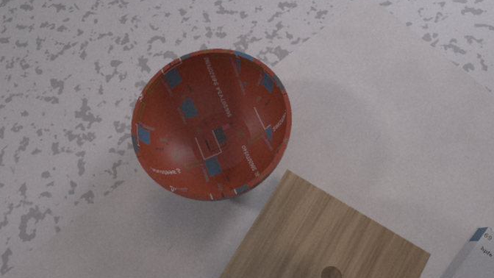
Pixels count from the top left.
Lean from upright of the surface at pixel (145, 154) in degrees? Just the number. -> 6
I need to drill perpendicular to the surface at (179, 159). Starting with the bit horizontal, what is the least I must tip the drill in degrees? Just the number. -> 49
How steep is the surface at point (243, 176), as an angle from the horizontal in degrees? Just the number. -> 43
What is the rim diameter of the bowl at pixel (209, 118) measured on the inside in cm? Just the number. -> 11.0
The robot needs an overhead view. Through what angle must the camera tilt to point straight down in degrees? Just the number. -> 21
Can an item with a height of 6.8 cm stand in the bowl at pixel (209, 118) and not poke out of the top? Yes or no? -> No.
